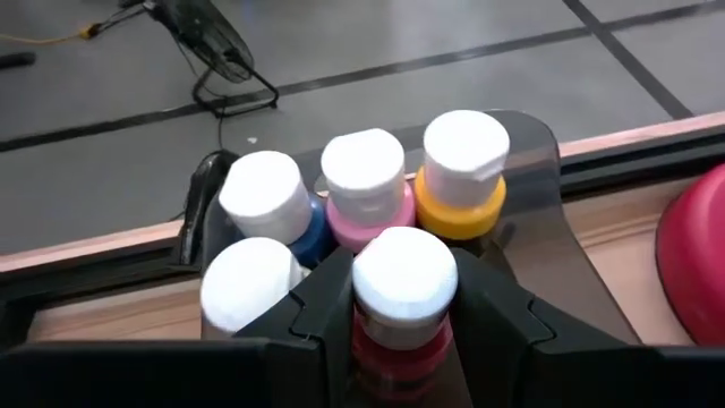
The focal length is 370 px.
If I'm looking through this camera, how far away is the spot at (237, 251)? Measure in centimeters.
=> Approximately 10.1 centimeters.
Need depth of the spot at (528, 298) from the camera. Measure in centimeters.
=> Close to 7.2 centimeters.
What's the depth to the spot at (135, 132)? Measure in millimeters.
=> The spot at (135, 132) sits about 1631 millimeters away.
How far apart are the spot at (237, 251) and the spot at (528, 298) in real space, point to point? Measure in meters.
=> Best guess: 0.074 meters.
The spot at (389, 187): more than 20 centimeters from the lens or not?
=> No
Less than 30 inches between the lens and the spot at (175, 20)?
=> No
